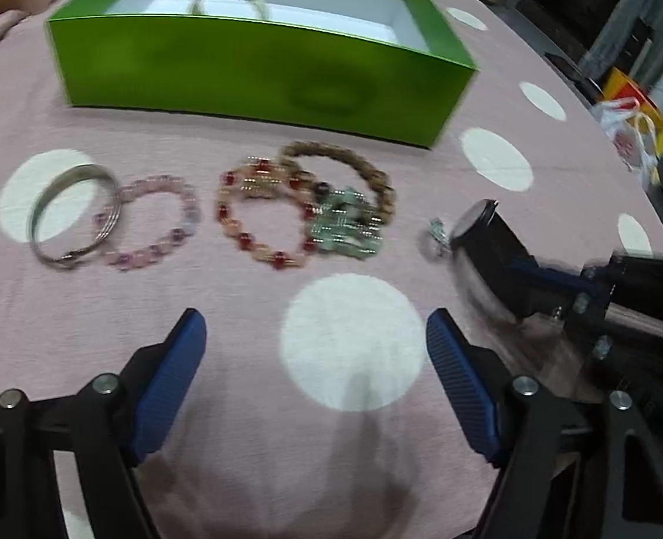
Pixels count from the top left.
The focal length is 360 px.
> Estimate the real-world distance between the surface at x=397, y=268 and the surface at x=499, y=291.
A. 35mm B. 57mm C. 21mm
B. 57mm
> Compute the norm of the vector from the surface at x=106, y=270 to the surface at x=187, y=217.
A. 29mm B. 51mm
B. 51mm
> How far does the surface at x=565, y=36 sit from the surface at x=486, y=260?
A. 2813mm B. 1296mm C. 597mm D. 6105mm
A. 2813mm
> Report the depth value at the surface at x=106, y=270.
A. 221mm B. 318mm C. 154mm
C. 154mm
> From where this photo was taken, how far away is the surface at x=187, y=217?
A. 122mm B. 177mm
B. 177mm
